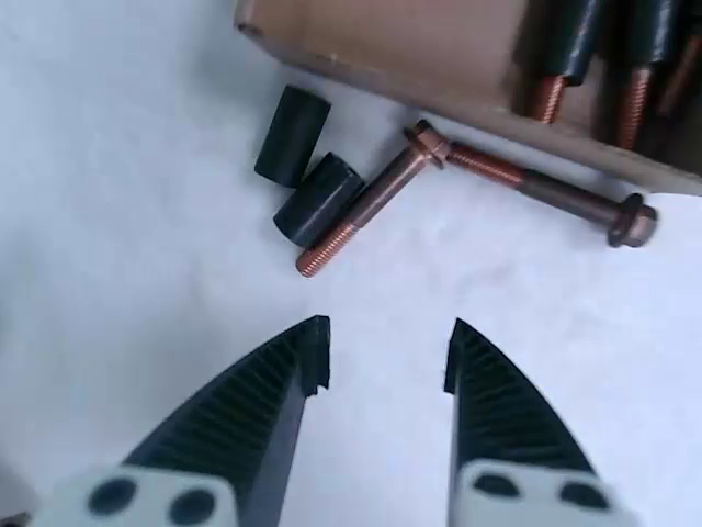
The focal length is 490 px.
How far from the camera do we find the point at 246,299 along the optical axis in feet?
0.681

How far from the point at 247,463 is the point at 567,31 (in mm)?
160

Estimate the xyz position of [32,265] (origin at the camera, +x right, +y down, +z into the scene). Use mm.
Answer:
(-142, 1, 215)

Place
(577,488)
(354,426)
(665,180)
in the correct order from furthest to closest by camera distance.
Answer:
(354,426), (665,180), (577,488)

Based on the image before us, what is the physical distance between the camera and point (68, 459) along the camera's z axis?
231 mm

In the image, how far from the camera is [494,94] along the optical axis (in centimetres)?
18.2

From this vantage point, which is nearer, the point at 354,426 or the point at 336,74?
the point at 336,74

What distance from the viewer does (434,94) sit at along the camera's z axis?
142 millimetres

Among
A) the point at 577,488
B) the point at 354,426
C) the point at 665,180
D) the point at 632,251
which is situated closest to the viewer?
the point at 577,488

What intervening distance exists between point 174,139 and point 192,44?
3.7cm

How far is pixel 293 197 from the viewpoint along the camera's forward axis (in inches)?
7.26

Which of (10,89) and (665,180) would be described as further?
(10,89)

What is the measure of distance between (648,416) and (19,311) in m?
0.270

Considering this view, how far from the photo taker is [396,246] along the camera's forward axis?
7.76 inches

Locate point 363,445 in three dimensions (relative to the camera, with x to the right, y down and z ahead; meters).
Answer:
(0.001, 0.078, 0.214)

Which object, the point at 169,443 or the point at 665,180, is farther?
the point at 665,180

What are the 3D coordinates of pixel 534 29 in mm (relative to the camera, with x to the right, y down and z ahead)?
(62, -84, 177)

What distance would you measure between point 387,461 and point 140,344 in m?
0.119

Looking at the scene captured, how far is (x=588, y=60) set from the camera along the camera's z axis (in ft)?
0.539

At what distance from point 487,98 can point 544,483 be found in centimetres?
14.3

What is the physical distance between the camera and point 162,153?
0.200 metres

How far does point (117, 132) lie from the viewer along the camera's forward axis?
0.200 m

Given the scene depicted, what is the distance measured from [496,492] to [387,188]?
126 mm
